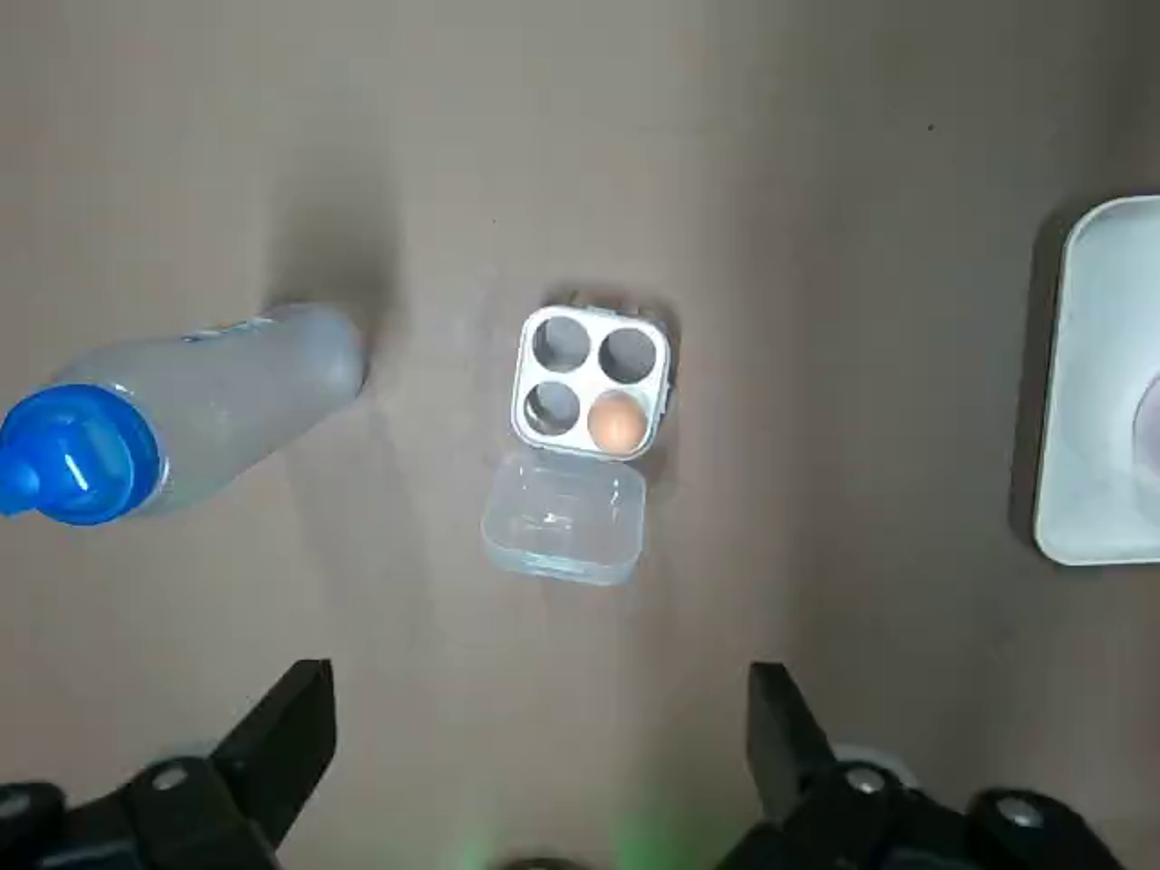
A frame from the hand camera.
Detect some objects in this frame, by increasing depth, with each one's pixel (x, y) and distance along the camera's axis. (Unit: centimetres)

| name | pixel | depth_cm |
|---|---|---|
| plastic bottle with blue cap | [154, 425] | 31.5 |
| brown egg | [617, 423] | 47.9 |
| white egg carton | [568, 356] | 51.0 |
| white tray | [1095, 504] | 52.7 |

